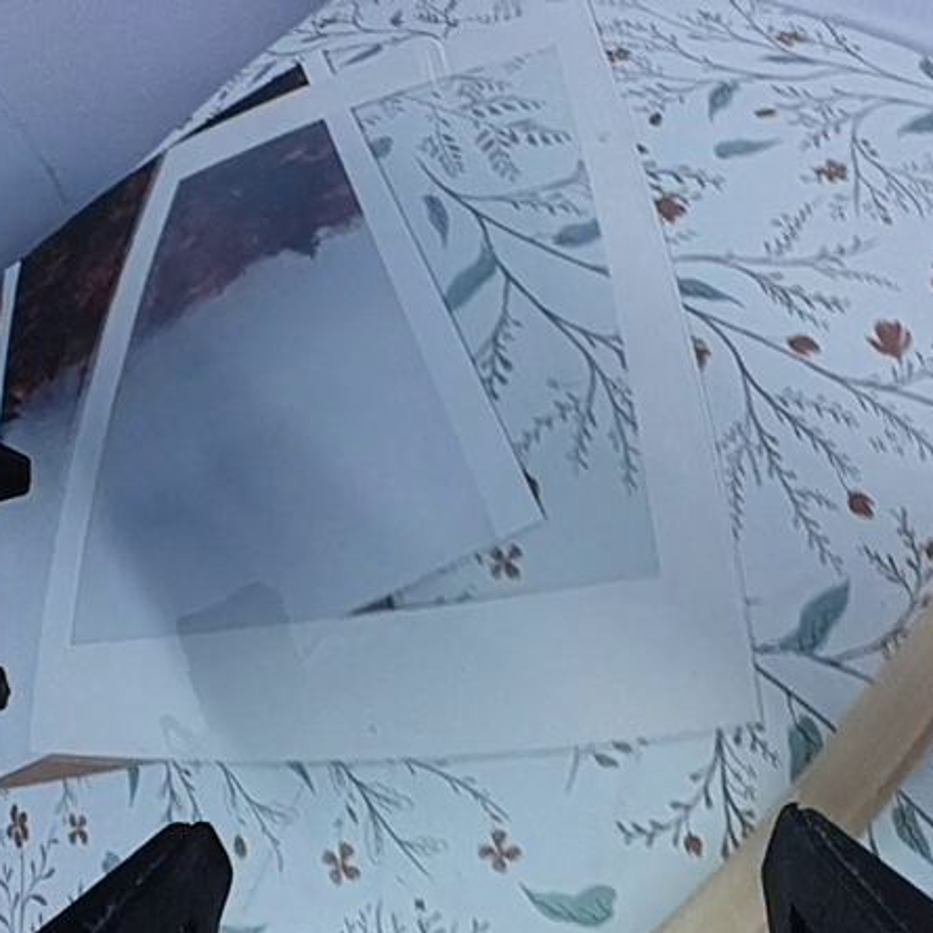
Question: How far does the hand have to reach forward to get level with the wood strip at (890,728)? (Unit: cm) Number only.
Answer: 5.1

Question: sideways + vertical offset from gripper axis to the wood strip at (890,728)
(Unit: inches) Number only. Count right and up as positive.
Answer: [+4.0, -1.2]

